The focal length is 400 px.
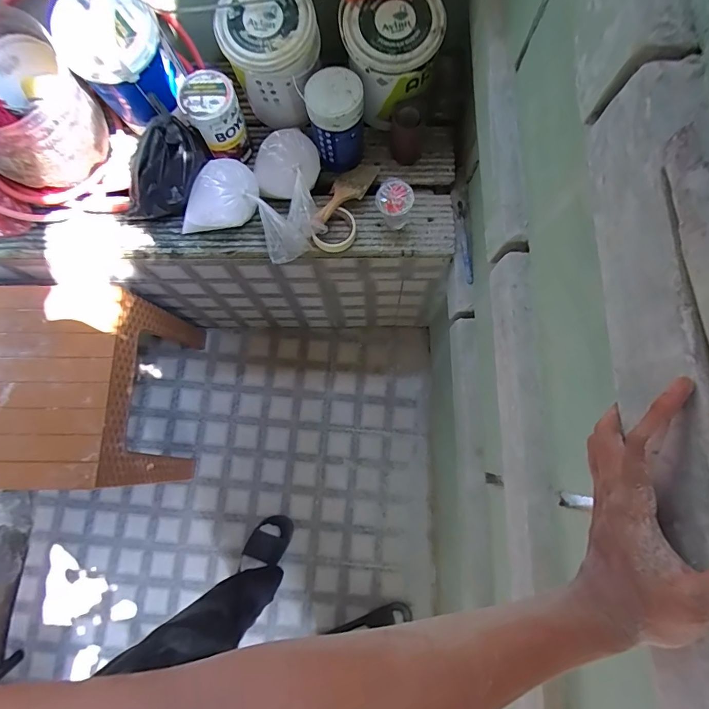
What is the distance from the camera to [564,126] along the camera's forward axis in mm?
490

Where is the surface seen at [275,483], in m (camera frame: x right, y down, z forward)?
(-0.245, 0.405, 1.267)

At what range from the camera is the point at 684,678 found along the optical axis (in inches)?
9.45

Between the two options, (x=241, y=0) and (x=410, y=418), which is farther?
(x=410, y=418)

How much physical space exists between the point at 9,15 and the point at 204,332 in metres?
0.83

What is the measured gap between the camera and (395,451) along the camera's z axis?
4.225 feet

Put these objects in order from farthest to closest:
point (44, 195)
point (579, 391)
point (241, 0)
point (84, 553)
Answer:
point (84, 553) > point (44, 195) > point (241, 0) > point (579, 391)

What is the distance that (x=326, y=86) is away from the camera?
73.9cm

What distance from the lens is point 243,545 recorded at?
1216 millimetres

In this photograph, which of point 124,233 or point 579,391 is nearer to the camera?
point 579,391

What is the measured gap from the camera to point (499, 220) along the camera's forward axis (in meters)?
0.59

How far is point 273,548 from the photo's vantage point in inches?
46.28

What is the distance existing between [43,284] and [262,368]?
0.61 m

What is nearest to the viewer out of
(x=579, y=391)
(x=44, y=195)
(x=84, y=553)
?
(x=579, y=391)

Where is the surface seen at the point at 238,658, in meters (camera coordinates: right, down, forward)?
(-0.067, 0.176, 0.233)

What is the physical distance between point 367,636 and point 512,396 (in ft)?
1.23

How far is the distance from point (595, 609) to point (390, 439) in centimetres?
105.7

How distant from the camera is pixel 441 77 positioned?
868mm

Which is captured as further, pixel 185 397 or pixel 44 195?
pixel 185 397

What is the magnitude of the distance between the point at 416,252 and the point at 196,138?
0.49 m

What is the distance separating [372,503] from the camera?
1.26 meters

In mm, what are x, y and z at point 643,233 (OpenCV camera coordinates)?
(203, -85, 282)

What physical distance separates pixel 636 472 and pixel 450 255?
678mm
